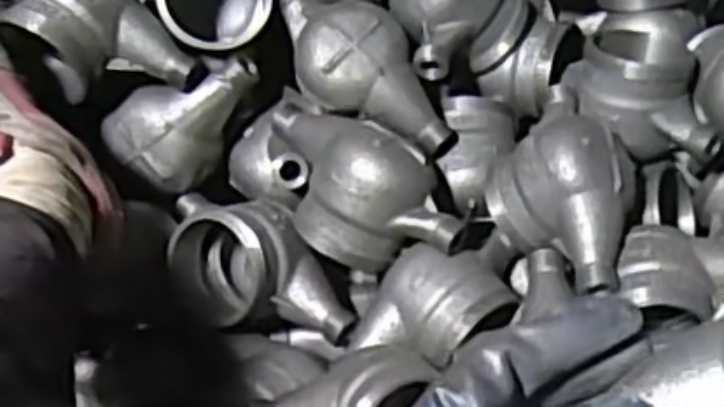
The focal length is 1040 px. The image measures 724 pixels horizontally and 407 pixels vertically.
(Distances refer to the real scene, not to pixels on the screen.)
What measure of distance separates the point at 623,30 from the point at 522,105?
0.305 ft

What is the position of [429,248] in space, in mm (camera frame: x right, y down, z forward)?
(46, 31, 700)

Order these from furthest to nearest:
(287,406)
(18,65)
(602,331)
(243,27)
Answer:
(243,27)
(18,65)
(287,406)
(602,331)

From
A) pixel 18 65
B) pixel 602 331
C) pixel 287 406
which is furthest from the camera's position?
pixel 18 65

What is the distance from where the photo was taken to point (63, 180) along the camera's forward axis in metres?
0.618

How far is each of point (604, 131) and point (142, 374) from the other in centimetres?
34.9

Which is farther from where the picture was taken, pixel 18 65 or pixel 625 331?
pixel 18 65

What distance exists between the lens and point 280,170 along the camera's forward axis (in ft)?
2.370

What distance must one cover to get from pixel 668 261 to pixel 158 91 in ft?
1.205

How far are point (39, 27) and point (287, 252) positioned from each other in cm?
21.5

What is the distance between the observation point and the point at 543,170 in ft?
2.175

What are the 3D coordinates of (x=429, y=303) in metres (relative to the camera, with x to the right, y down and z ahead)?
(0.044, 0.065, 0.678)

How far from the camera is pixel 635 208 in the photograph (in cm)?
70.6

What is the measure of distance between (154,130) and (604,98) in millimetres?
314

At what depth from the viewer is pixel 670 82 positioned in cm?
70.5

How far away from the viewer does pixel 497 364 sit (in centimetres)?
33.2

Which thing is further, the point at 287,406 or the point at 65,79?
the point at 65,79

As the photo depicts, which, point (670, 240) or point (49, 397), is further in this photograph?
point (670, 240)

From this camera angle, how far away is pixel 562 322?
0.342 m

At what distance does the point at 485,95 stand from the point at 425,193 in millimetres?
118

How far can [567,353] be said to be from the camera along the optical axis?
1.105ft

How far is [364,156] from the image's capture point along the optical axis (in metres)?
0.681

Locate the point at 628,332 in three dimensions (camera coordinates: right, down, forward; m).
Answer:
(0.089, 0.043, 0.343)
